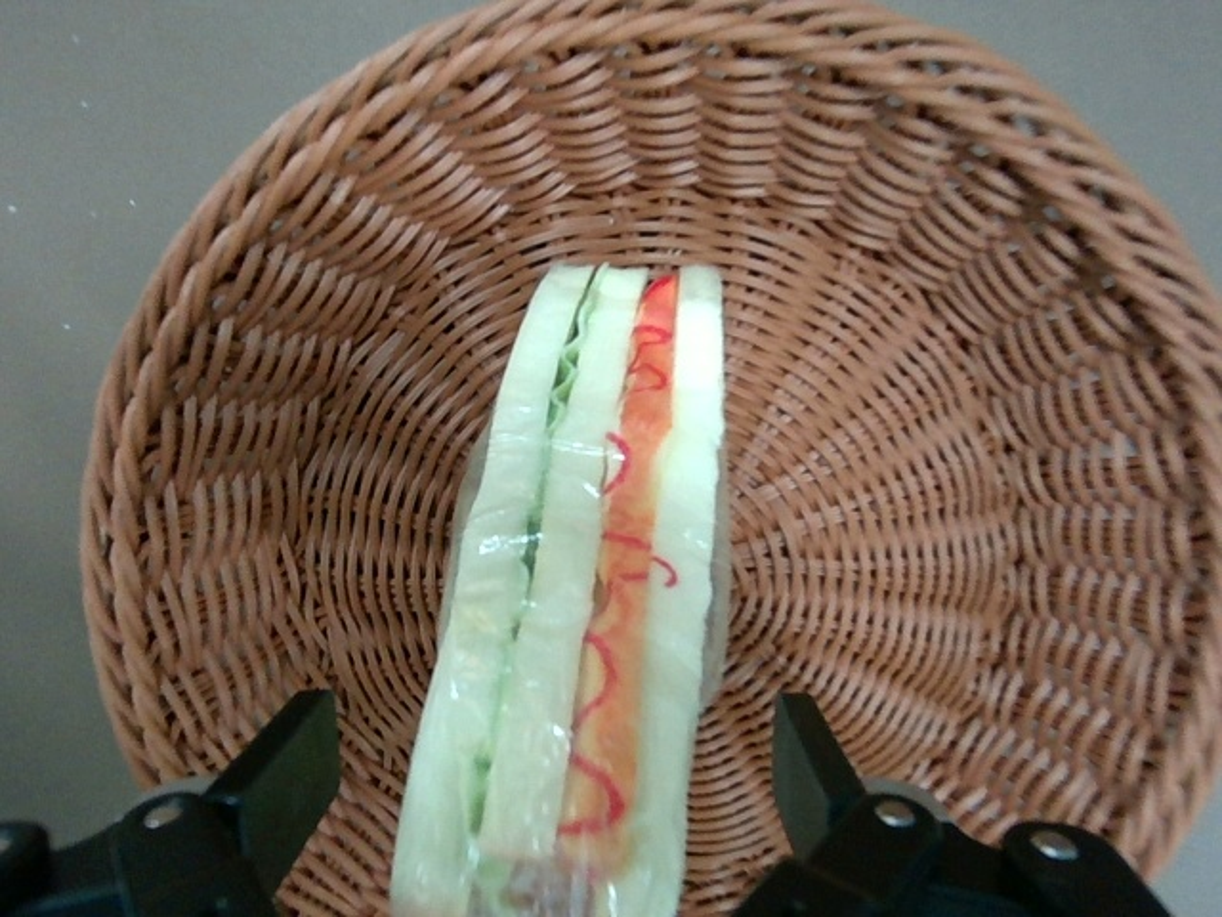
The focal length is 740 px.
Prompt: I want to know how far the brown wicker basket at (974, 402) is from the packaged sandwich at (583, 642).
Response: The packaged sandwich at (583, 642) lies at a distance from the brown wicker basket at (974, 402) of about 14.9 cm.

